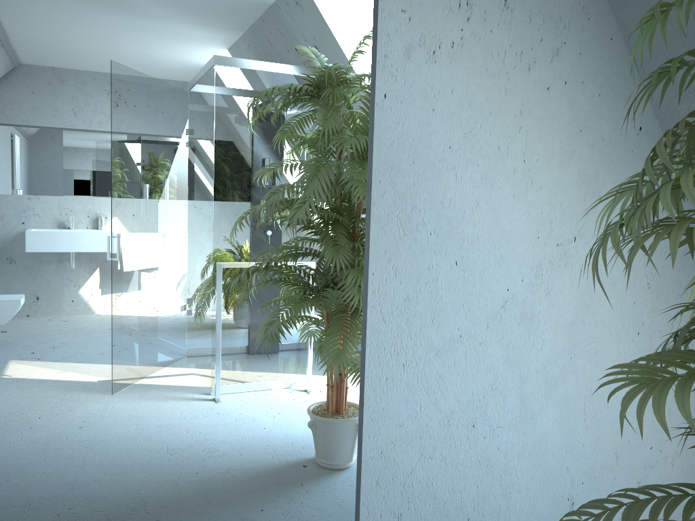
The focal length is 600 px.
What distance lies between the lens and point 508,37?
1.79m

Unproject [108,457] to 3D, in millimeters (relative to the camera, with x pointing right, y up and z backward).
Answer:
(-582, -481, -1468)

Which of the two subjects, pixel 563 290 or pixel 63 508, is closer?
pixel 63 508

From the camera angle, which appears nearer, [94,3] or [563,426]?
[94,3]

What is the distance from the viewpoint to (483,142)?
1.79m

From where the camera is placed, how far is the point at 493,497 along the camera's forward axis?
6.37ft

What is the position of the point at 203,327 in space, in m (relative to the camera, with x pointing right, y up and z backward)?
(-0.37, -0.17, -1.53)

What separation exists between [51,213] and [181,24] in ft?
1.77

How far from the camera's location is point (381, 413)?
5.72 feet

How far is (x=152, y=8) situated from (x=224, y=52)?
0.61 ft

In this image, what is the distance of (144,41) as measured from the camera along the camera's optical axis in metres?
1.41

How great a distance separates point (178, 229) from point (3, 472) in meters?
0.68

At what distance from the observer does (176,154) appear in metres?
1.46

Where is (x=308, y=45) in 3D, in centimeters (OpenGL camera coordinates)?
(-10, 56, -157)

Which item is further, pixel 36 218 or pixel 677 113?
pixel 677 113

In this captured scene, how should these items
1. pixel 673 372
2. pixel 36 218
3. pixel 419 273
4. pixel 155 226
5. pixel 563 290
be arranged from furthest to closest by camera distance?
pixel 563 290
pixel 419 273
pixel 155 226
pixel 36 218
pixel 673 372

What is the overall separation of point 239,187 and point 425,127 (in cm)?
56

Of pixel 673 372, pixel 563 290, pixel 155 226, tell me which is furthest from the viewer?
pixel 563 290

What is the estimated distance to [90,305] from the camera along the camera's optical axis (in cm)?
142

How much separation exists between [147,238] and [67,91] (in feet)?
1.22

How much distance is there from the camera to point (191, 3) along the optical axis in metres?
1.44

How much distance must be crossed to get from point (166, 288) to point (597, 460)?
5.23 ft

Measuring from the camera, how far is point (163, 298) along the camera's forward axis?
4.87 ft
